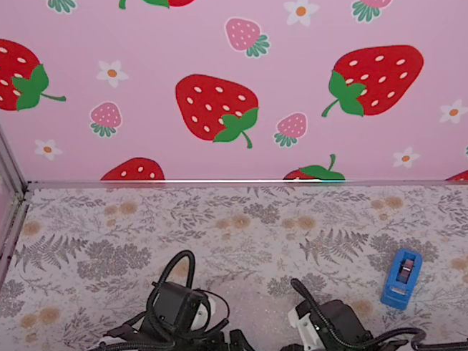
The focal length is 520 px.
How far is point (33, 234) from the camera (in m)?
1.148
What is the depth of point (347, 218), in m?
1.182
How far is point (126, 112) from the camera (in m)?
1.121
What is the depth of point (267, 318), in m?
0.994
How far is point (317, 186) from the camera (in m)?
1.252
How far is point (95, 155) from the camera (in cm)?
120.8
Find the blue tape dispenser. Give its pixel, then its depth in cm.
(403, 278), 102.8 cm
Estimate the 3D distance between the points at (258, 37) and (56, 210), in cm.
59.0
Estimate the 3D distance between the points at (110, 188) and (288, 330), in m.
0.555
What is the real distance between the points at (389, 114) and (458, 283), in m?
0.385
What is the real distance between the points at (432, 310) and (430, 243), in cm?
17.1
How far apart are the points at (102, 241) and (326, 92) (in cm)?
57.5
